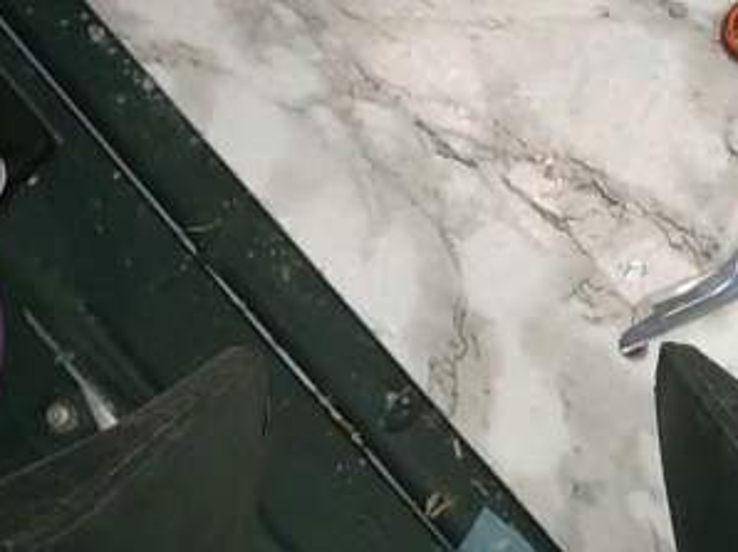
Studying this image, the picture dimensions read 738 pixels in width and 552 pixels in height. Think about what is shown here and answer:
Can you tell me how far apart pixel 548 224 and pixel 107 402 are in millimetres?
179

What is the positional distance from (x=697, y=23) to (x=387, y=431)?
19.9cm

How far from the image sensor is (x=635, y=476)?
0.344 m

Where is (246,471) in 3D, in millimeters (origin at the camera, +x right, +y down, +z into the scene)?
(-17, 27, 141)

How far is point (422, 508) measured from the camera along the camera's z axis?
37.1 centimetres

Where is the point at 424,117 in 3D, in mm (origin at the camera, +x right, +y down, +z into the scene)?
(23, -62, 379)

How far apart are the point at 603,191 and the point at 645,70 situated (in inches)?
2.02

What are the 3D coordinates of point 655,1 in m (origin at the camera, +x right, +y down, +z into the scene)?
(0.113, -0.108, 0.368)

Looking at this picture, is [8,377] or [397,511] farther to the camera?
[8,377]

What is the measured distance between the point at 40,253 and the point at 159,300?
0.170 ft

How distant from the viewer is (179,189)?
398 millimetres

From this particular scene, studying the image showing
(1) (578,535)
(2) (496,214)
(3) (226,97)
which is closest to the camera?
(1) (578,535)

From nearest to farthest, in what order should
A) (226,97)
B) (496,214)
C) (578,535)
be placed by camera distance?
(578,535) → (496,214) → (226,97)

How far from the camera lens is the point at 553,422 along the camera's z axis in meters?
0.352

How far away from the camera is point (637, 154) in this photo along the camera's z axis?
14.20 inches

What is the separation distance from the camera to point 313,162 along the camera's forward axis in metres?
0.384

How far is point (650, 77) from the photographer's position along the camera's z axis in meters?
0.364

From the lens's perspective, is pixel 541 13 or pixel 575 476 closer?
pixel 575 476

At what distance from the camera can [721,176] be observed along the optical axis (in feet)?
1.159

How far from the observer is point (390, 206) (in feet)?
1.233

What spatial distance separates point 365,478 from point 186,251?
11.3 cm

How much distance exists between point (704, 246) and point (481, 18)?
0.410ft

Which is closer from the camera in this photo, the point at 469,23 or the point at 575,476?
the point at 575,476
